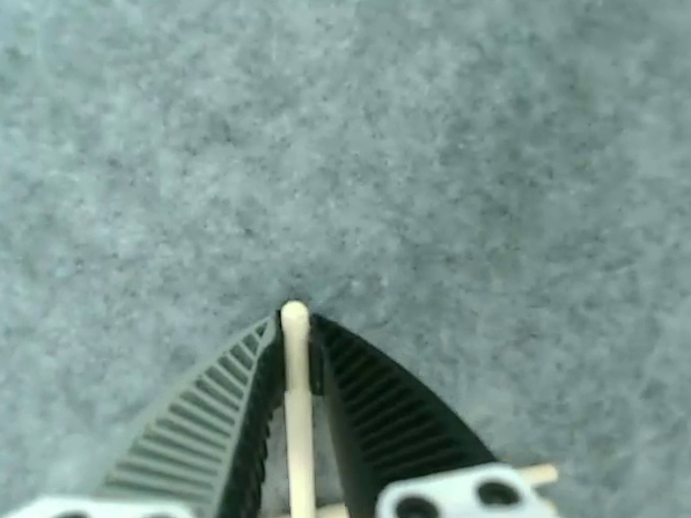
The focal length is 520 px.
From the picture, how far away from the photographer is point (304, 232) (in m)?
0.119

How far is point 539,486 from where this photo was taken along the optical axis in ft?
0.457

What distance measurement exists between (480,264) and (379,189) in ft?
0.100

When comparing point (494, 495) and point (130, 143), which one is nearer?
point (494, 495)

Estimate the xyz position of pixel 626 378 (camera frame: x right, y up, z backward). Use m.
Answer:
(0.072, -0.031, -0.134)

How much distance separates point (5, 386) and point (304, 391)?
0.070 m

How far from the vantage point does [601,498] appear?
5.58 inches

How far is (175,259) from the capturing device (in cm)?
11.8

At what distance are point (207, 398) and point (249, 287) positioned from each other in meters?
0.030

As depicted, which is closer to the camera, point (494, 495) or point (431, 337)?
point (494, 495)

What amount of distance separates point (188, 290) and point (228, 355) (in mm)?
20

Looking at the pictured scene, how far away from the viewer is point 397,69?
4.44 inches

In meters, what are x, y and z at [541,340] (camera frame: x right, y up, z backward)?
(0.049, -0.020, -0.130)

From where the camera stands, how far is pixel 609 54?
0.115 meters

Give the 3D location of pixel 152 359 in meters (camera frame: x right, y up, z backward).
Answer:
(-0.046, -0.024, -0.123)

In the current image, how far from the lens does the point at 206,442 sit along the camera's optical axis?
0.294ft

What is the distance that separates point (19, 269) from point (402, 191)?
0.286ft

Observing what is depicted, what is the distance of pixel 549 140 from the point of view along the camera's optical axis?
0.388ft

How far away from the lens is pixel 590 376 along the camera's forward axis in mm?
133

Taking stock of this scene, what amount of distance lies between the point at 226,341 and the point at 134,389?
0.99 inches

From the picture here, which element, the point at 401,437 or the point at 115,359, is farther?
the point at 115,359
